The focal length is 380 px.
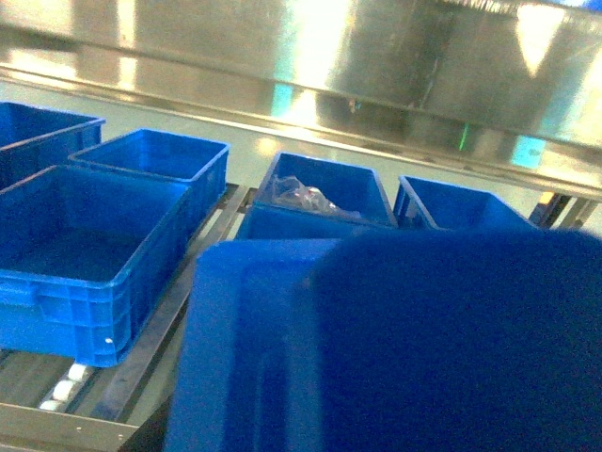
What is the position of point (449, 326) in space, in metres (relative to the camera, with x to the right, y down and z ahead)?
(0.023, 0.015, 0.062)

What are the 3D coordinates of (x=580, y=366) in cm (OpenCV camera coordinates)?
(4.5, 2.2, 6.2)

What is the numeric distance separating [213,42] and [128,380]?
524 millimetres

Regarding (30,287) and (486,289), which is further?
(30,287)

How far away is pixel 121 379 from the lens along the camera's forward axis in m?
0.568

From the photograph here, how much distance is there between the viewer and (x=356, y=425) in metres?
0.055

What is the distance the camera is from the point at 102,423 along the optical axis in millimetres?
516

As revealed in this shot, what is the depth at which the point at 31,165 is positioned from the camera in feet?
3.027

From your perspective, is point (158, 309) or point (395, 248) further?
point (158, 309)

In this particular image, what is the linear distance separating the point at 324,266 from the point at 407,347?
1.8cm

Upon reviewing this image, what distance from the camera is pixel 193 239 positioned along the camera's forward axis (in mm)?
969

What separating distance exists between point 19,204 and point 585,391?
915 mm

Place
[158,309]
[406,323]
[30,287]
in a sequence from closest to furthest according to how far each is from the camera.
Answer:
1. [406,323]
2. [30,287]
3. [158,309]

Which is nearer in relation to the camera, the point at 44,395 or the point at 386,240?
the point at 386,240

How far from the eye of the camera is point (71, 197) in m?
0.891

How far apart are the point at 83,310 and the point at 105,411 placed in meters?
0.145

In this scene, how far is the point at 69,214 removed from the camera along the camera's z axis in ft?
2.960

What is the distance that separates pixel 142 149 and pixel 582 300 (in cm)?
137.3

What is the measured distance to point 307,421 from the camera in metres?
0.054

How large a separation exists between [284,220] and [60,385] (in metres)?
0.504

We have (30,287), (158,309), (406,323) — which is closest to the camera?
(406,323)

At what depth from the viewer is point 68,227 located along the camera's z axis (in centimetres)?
90.7

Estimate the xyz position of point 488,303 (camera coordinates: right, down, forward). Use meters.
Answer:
(0.030, 0.011, 0.063)
